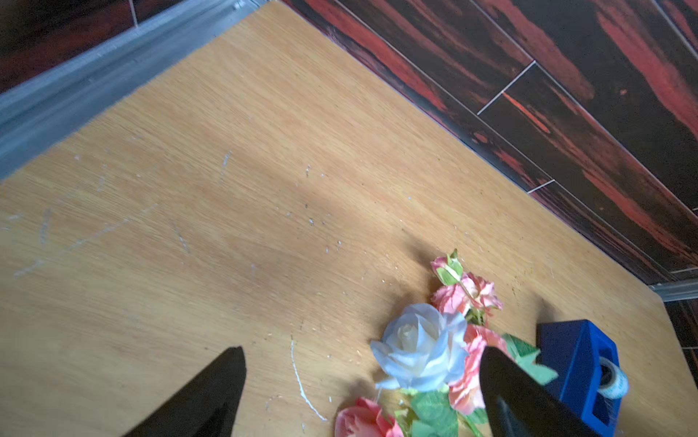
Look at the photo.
Homework: in the wrist camera image, how far above or below the gripper axis is the whitish tape roll at pixel (612, 390)?
=> 19.8 cm down relative to the gripper axis.
How close are the fingertips to the white rose at pixel (420, 354), distance-wise?
=> About 13.7 cm straight-line.
How far must the arm move sideways so the gripper is aligned with the whitish tape roll at pixel (612, 390)?
=> For the whitish tape roll at pixel (612, 390): 29.1 cm right.
how far is the whitish tape roll at pixel (612, 390) in front of gripper along the direction its pointing
=> Something like 10.3 cm.
